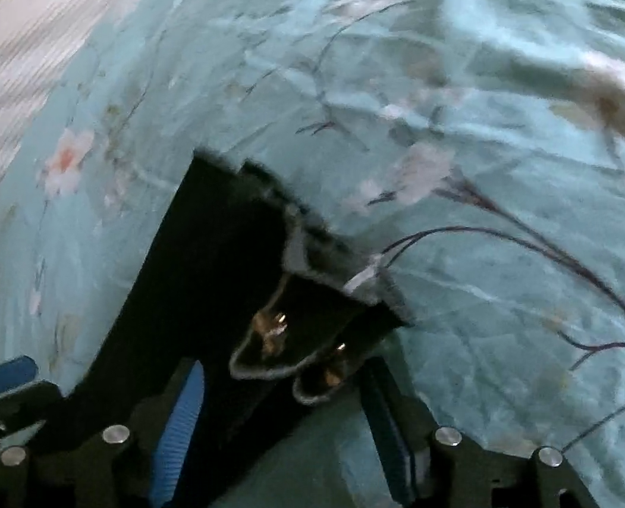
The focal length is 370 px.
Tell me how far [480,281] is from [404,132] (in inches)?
2.50

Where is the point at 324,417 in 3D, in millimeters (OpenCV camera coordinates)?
(5, 60, 126)

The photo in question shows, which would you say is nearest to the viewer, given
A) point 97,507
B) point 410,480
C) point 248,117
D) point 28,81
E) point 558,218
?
point 97,507

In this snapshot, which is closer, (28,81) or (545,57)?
(545,57)

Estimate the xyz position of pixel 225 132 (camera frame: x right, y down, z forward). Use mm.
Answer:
(-50, -72, 203)

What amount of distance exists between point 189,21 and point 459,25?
10.56 inches

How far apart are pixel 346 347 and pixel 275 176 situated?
8.8 cm

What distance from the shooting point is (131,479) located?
59 millimetres

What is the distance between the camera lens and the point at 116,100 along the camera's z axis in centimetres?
33.1

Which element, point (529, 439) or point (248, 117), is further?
point (248, 117)

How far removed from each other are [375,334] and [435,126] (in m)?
0.08

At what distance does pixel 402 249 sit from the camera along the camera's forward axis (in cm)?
12.3

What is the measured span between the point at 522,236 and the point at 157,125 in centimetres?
26.9

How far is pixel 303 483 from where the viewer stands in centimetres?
12.4

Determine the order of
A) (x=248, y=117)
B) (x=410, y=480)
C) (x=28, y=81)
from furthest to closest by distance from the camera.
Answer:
(x=28, y=81), (x=248, y=117), (x=410, y=480)

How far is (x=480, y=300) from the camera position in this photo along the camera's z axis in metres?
0.10

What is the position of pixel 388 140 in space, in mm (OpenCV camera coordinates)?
(30, -44, 136)

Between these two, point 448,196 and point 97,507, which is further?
point 448,196

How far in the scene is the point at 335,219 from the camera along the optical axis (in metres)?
0.14

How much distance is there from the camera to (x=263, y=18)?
220 millimetres

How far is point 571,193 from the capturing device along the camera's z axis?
9.4cm

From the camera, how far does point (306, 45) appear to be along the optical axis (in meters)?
0.18

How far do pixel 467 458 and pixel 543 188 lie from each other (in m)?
0.08
